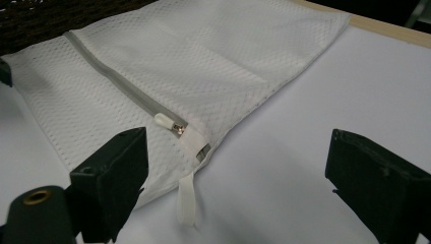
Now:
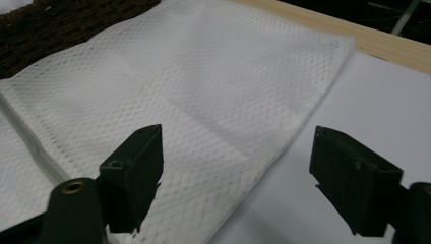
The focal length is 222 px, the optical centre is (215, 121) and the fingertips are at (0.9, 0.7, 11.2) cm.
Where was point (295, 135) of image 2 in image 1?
[302, 71]
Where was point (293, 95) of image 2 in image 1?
[300, 48]
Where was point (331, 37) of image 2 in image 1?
[331, 15]
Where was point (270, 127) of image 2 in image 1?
[283, 65]
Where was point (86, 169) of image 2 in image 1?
[147, 80]
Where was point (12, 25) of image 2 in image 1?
out of view
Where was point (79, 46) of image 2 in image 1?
[131, 12]
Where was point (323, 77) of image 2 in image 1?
[324, 38]
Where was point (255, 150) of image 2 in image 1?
[273, 78]
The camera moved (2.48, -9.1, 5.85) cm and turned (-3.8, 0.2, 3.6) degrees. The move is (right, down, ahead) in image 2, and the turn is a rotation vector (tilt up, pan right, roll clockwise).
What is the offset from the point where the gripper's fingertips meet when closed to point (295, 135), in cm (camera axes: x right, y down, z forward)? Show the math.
Match in image 1: (302, 71)
Lens distortion: small
Without the rotation = (302, 71) rotated by (3.8, -0.2, -3.6) degrees = (299, 50)
Disparity in y = 50 − 135 = -85 px
Pixels from centre = 50 − 121 = -71 px
Depth = (focal length × move down − pixels from centre × move ahead) / disparity = (222 × (-9.1) − (-71) × 5.85) / (-85) = (-2020.2 − (-415.35)) / (-85) = -1604.85 / (-85) = 18.9 cm
Right of the camera = (x − centre x) × depth / focal length = (295 − 215) × 18.9 / 222 = 6.8 cm
Down from the camera = (y − centre y) × depth / focal length = (135 − 121) × 18.9 / 222 = 1.2 cm
From the fingertips = (right, down, depth) − fingertips = (6.8, 1.2, 18.9) − (0.9, 0.7, 11.2) = (5.9, 0.5, 7.7) cm
Between the fingers? no
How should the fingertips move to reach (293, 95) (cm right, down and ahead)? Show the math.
Match in image 1: (300, 48)
Lens distortion: small
Without the rotation = (300, 48) rotated by (3.8, -0.2, -3.6) degrees = (296, 26)
Disparity in y = 26 − 95 = -69 px
Pixels from centre = 26 − 121 = -95 px
Depth = (focal length × move down − pixels from centre × move ahead) / disparity = (222 × (-9.1) − (-95) × 5.85) / (-69) = (-2020.2 − (-555.75)) / (-69) = -1464.45 / (-69) = 21.2 cm
Right of the camera = (x − centre x) × depth / focal length = (293 − 215) × 21.2 / 222 = 7.4 cm
Down from the camera = (y − centre y) × depth / focal length = (95 − 121) × 21.2 / 222 = -2.5 cm
From the fingertips = (right, down, depth) − fingertips = (7.4, -2.5, 21.2) − (0.9, 0.7, 11.2) = (6.5, -3.2, 10.0) cm
Between the fingers? no
